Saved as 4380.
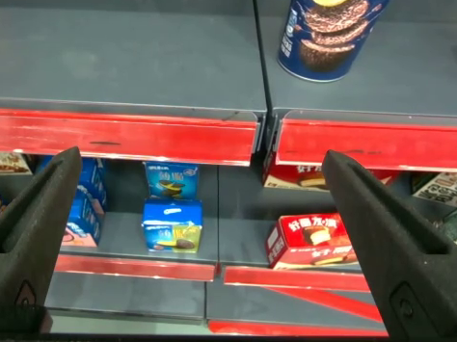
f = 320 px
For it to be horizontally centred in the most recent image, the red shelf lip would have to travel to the left.
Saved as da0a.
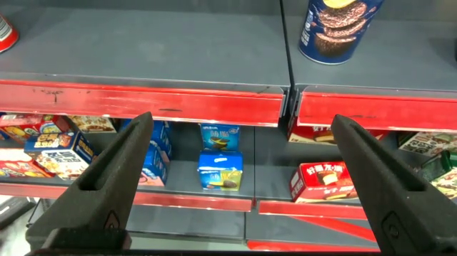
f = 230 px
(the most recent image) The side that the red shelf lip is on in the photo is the right.
